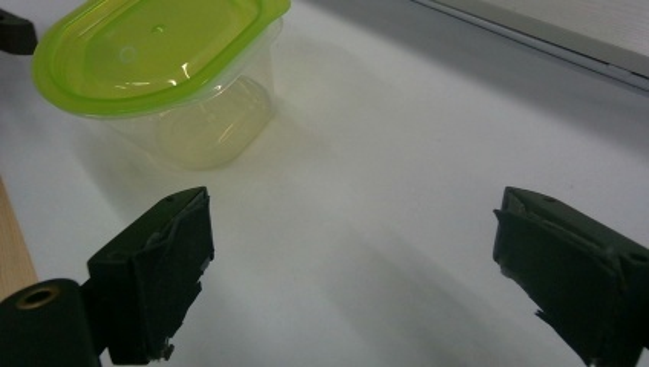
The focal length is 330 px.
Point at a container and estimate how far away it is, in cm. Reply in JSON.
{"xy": [164, 72], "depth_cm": 13.4}
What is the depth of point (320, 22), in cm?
23.1
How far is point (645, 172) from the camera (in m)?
0.141
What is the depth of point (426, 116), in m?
0.176
